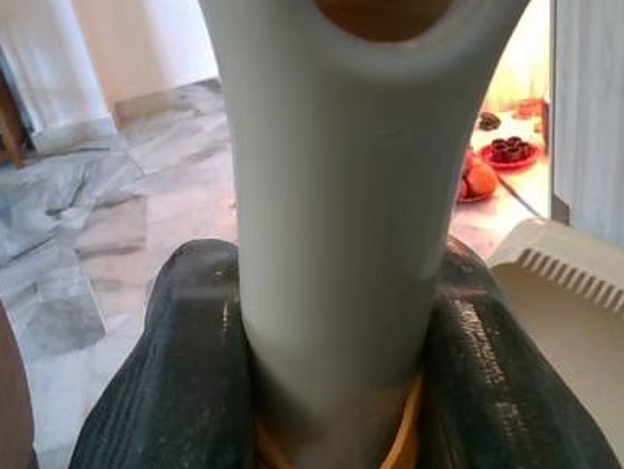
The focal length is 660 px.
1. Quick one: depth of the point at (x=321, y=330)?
About 64mm
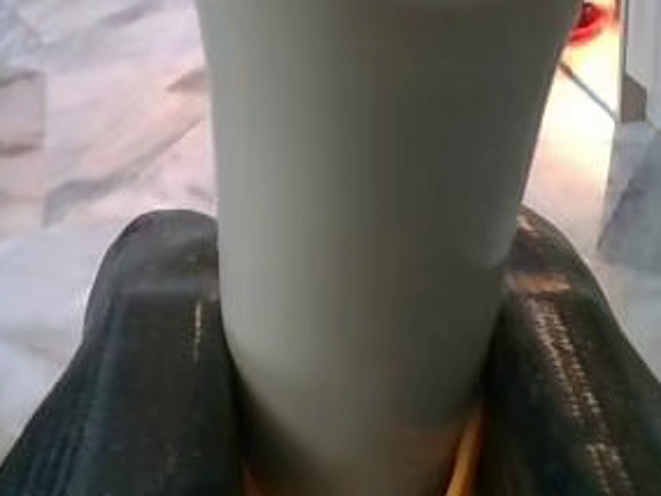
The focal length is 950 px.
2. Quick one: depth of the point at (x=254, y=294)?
About 66mm
